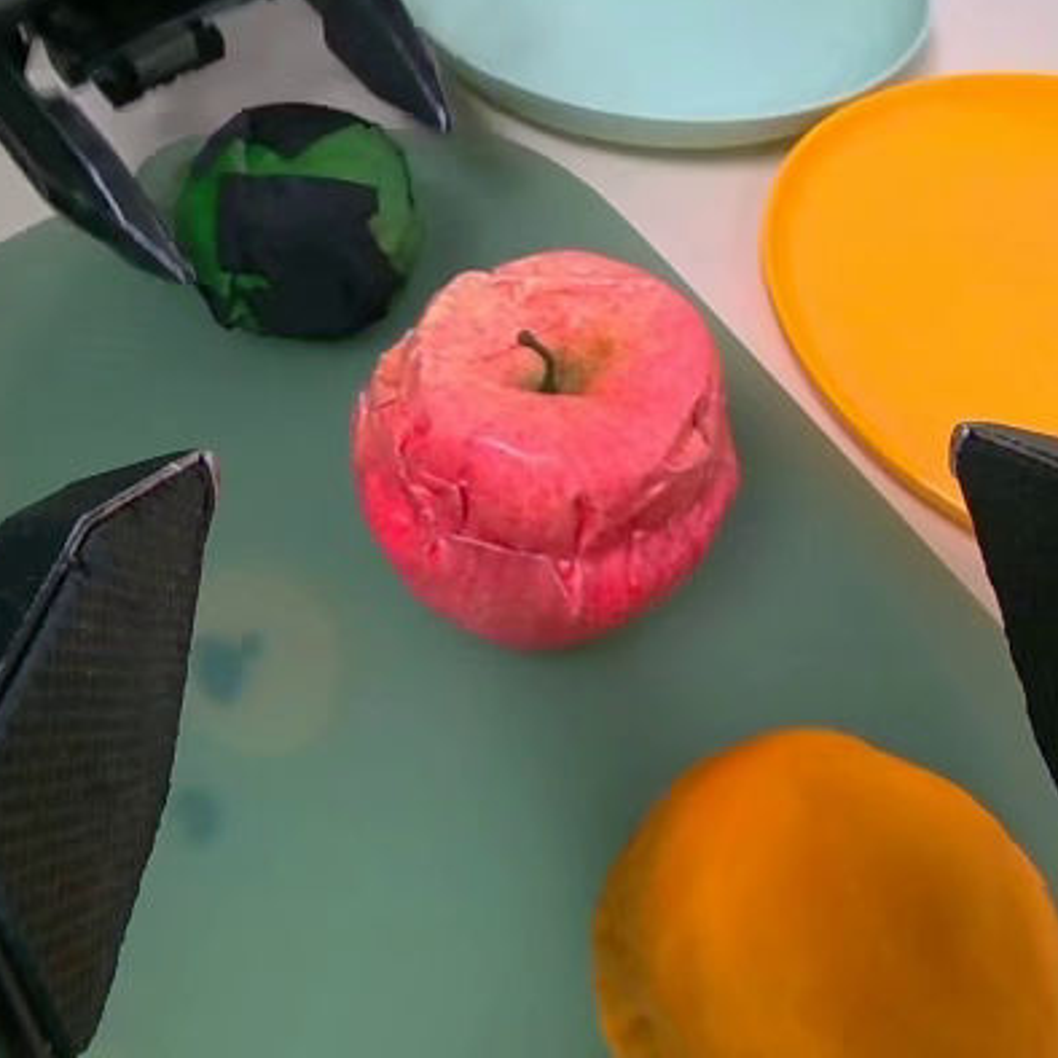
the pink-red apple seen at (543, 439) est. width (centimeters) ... 7.3
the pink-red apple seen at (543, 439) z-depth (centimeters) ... 18.8
